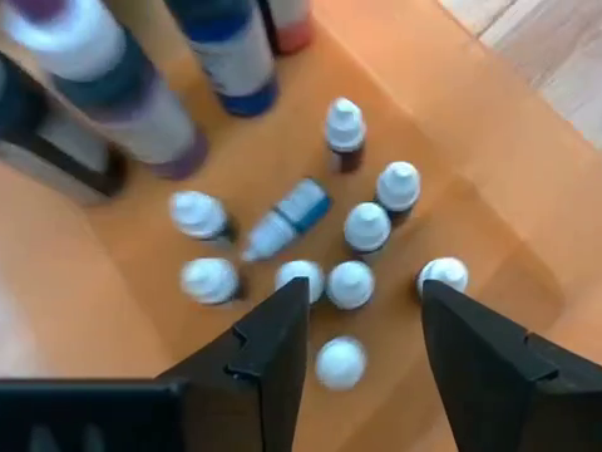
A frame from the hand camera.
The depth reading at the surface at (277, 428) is 2.8 in.
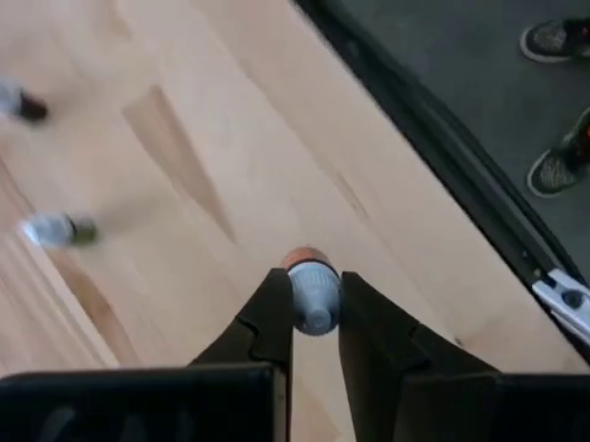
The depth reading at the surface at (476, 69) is 42.1 in.
